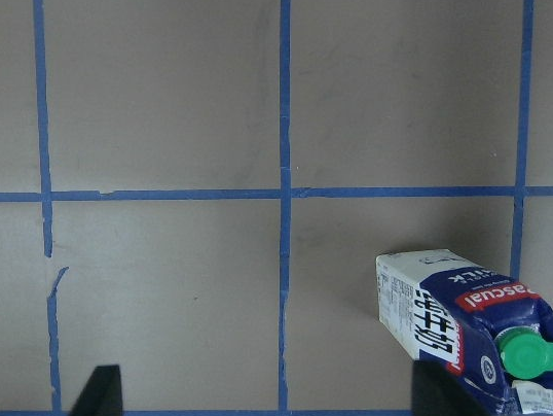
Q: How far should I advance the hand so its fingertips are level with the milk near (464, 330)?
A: about 174mm
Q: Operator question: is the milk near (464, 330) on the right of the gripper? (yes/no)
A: yes
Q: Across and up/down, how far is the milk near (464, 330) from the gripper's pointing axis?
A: 155mm to the right and 54mm down
